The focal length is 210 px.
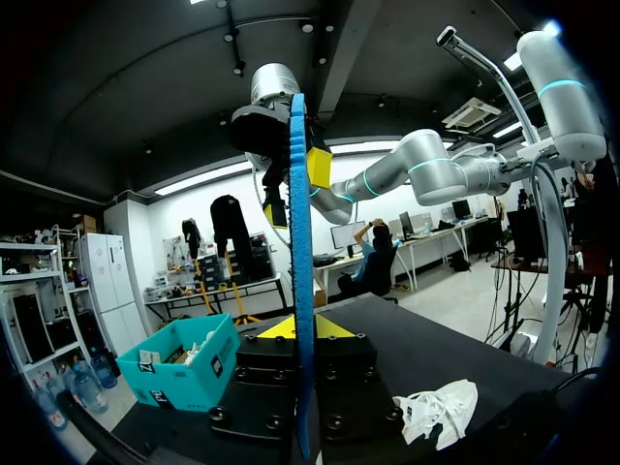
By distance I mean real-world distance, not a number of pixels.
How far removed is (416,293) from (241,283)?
2570 millimetres

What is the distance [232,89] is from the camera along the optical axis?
2.111 meters

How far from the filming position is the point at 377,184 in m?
0.573

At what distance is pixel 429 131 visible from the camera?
0.382 metres

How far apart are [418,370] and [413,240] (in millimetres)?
2956

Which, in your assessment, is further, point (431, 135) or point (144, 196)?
point (144, 196)

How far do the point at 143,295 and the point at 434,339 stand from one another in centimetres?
373.7

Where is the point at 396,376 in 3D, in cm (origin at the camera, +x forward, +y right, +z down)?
(36.7, 20.8, 32.7)

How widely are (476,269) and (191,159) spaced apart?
518.7 cm

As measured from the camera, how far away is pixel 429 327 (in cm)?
52.4

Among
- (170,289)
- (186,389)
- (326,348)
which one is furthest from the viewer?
(170,289)

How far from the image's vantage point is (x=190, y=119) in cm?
239.7

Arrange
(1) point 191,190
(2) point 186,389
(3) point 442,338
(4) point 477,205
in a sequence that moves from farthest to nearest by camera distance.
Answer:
(4) point 477,205 > (1) point 191,190 > (3) point 442,338 > (2) point 186,389

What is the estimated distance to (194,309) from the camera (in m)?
3.092

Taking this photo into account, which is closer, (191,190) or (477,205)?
(191,190)

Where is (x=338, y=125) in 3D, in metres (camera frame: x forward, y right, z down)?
(3.107, 0.519, -1.919)

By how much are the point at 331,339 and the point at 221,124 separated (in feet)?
11.585

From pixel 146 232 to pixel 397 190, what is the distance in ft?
16.040

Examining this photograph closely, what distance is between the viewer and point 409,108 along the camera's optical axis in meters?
3.206

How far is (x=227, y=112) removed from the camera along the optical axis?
101.63 inches

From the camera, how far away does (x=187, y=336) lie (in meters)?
0.682

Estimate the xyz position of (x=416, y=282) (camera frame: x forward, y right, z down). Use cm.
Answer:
(290.8, 173.0, 72.1)

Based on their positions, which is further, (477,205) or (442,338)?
(477,205)
